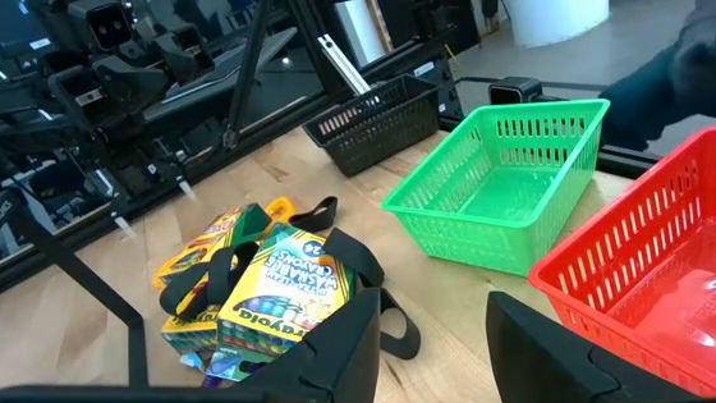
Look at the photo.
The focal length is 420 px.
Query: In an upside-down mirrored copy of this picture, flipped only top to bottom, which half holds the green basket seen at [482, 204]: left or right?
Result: right
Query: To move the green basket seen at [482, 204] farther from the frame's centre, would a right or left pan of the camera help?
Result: left
